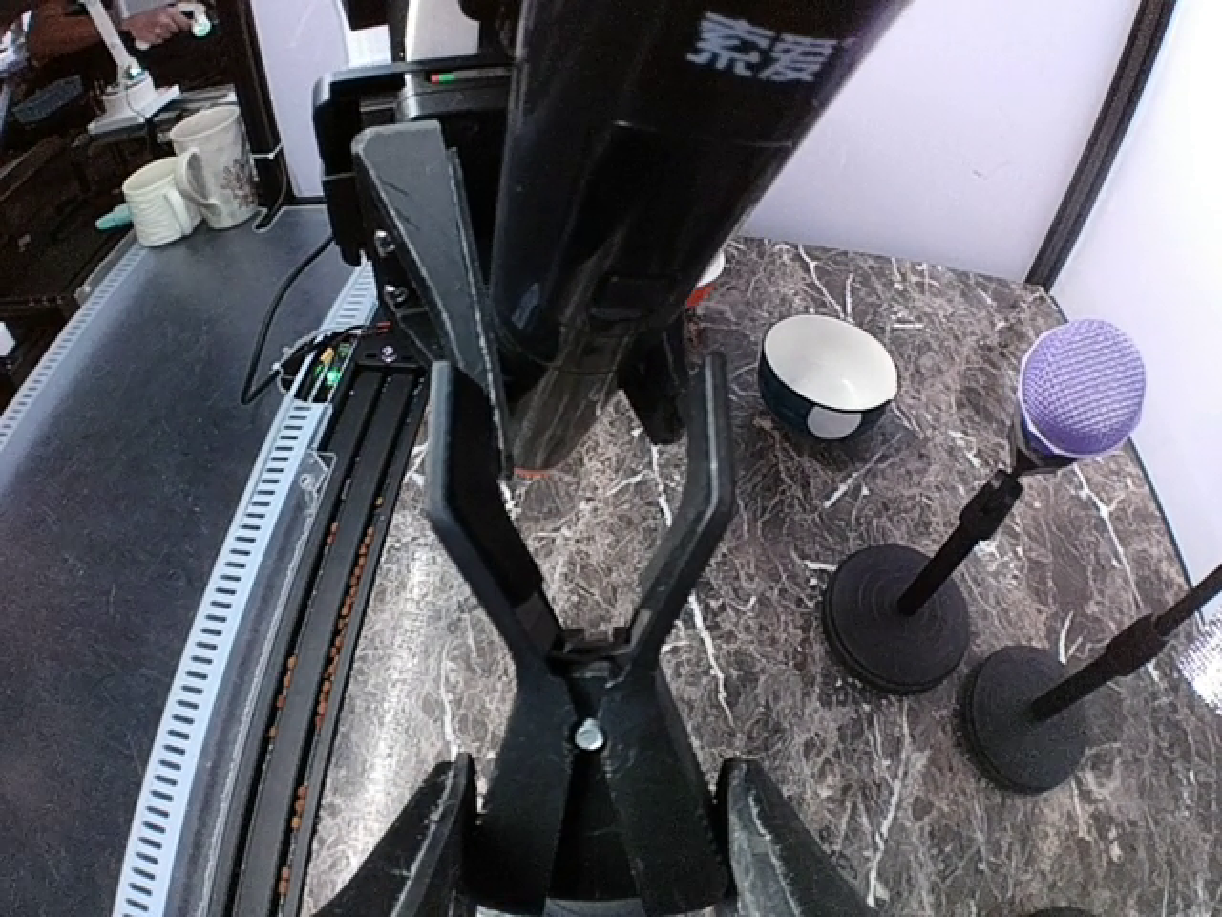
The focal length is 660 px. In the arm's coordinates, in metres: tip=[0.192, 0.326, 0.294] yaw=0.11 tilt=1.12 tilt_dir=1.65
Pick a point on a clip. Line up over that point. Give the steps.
Clip: at (621, 700)
Where the gripper would land: (595, 792)
Error right in the image ≈ 0.004 m
Error up in the image ≈ 0.014 m
Image right, in the arm's axes = (cos(yaw), sin(yaw)) = (cos(0.11), sin(0.11)) = (0.994, 0.110)
Image up, in the arm's axes = (-sin(yaw), cos(yaw)) = (-0.110, 0.994)
Move = error right × image right + error up × image up = 0.004 × (0.994, 0.110) + 0.014 × (-0.110, 0.994) = (0.002, 0.014) m
New position = tip + move = (0.192, 0.326) + (0.002, 0.014) = (0.194, 0.340) m
Length of the move = √(0.002² + 0.014²) = 0.014 m
Lined up already (within 0.02 m)? 0.014 < 0.02, so yes
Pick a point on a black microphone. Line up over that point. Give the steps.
Black microphone: at (902, 621)
Where the gripper would land: (595, 792)
Error right in the image ≈ 0.219 m
Error up in the image ≈ 0.146 m
Image right, in the arm's axes = (cos(yaw), sin(yaw)) = (cos(0.11), sin(0.11)) = (0.994, 0.110)
Image up, in the arm's axes = (-sin(yaw), cos(yaw)) = (-0.110, 0.994)
Move = error right × image right + error up × image up = 0.219 × (0.994, 0.110) + 0.146 × (-0.110, 0.994) = (0.202, 0.169) m
New position = tip + move = (0.192, 0.326) + (0.202, 0.169) = (0.394, 0.495) m
Length of the move = √(0.202² + 0.169²) = 0.263 m
Lined up already (within 0.02 m)? 0.263 ≥ 0.02, so no
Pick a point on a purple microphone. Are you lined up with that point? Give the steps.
Purple microphone: at (1083, 388)
Where the gripper would land: (595, 792)
Error right in the image ≈ 0.160 m
Error up in the image ≈ 0.106 m
Image right, in the arm's axes = (cos(yaw), sin(yaw)) = (cos(0.11), sin(0.11)) = (0.994, 0.110)
Image up, in the arm's axes = (-sin(yaw), cos(yaw)) = (-0.110, 0.994)
Move = error right × image right + error up × image up = 0.160 × (0.994, 0.110) + 0.106 × (-0.110, 0.994) = (0.147, 0.123) m
New position = tip + move = (0.192, 0.326) + (0.147, 0.123) = (0.339, 0.449) m
Length of the move = √(0.147² + 0.123²) = 0.192 m
Lined up (within 0.02 m)? 0.192 ≥ 0.02, so no
